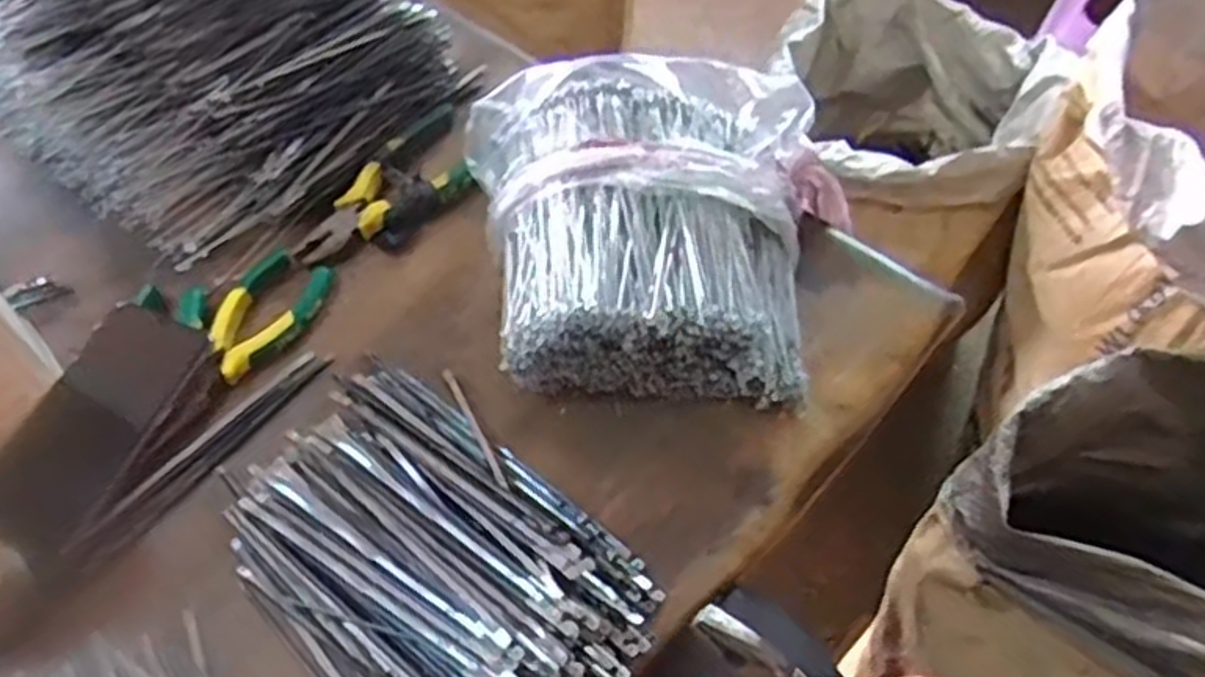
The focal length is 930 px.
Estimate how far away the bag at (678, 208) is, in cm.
55.8
